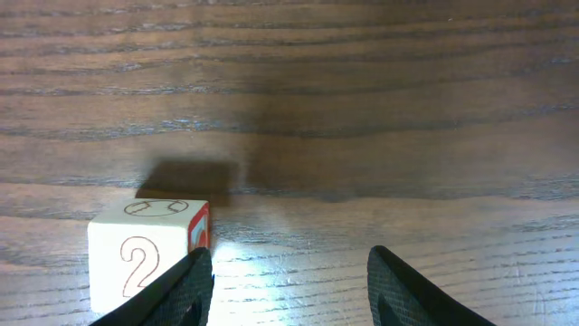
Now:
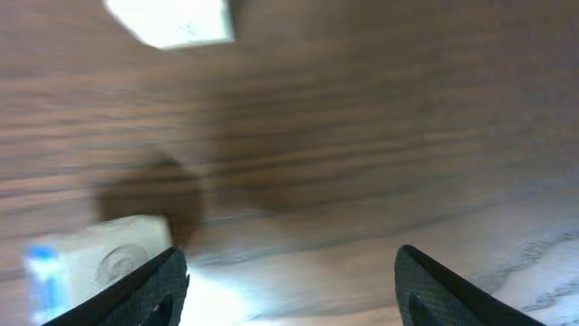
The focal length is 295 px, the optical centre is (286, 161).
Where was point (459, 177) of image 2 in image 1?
out of view
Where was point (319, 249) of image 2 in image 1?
[432, 130]
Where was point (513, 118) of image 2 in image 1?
out of view
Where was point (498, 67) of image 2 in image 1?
out of view
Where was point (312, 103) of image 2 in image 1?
out of view
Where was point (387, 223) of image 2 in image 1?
[503, 108]
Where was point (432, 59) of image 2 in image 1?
out of view
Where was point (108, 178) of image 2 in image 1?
[225, 38]
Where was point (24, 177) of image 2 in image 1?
[142, 31]
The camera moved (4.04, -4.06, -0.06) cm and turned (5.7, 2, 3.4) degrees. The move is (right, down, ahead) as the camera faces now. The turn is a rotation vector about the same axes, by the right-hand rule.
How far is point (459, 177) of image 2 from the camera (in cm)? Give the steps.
Match in image 1: out of view, so can't triangulate
Depth by eye ~ 12.6 cm
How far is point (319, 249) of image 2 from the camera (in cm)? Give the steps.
Match in image 1: (432, 130)
Lens distortion: small
Corrected for the turn = (432, 130) rotated by (-5.7, -2, -3.4) degrees = (417, 152)
Parallax in x = 417 - 319 = 98 px
Pixels from centre = 417 - 286 = 131 px
Depth = (focal length * move right - pixels from centre * move ahead) / parallax = (295 * 4.04 - 131 * (-0.06)) / 98 = (1191.8 - (-7.86)) / 98 = 1199.66 / 98 = 12.2 cm
